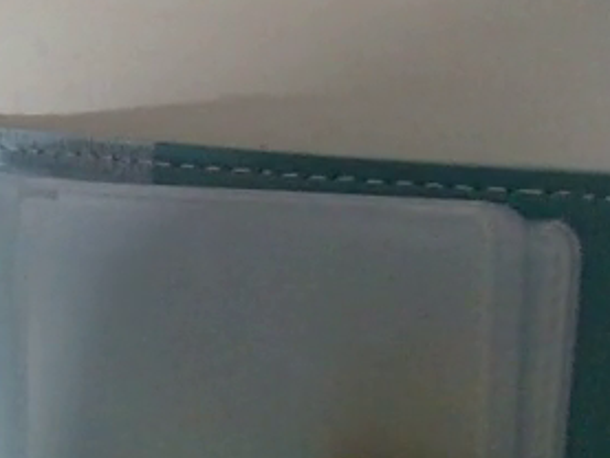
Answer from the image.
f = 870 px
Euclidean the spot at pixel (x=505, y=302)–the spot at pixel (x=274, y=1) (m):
0.045
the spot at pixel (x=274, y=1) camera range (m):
0.107
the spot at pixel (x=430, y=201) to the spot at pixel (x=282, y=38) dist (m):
0.028
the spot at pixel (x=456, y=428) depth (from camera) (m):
0.096
